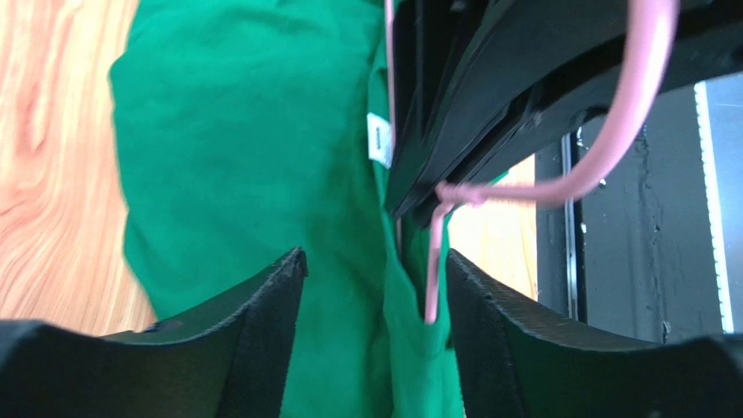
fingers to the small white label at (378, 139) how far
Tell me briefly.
Right now, the small white label at (378, 139) is 103 millimeters from the gripper tips.
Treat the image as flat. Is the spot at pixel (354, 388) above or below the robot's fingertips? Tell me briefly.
The spot at pixel (354, 388) appears below the robot's fingertips in the image.
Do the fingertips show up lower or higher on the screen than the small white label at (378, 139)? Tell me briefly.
In the shot, the fingertips appear lower than the small white label at (378, 139).
